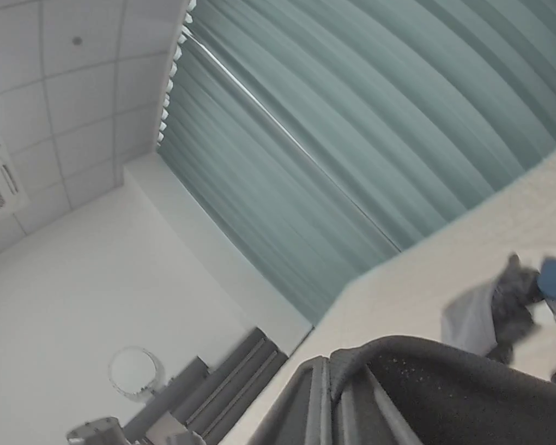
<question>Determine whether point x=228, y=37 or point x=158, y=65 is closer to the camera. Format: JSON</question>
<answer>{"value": "point x=228, y=37"}</answer>
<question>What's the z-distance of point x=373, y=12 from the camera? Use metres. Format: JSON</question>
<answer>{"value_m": 1.22}</answer>
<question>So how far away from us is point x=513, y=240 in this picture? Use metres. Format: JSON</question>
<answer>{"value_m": 0.66}</answer>
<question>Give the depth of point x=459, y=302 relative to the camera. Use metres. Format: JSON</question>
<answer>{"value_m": 0.49}</answer>
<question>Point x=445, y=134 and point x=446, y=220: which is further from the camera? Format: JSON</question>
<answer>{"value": "point x=446, y=220"}</answer>
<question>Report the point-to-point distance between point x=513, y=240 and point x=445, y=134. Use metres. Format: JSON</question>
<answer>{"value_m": 0.86}</answer>
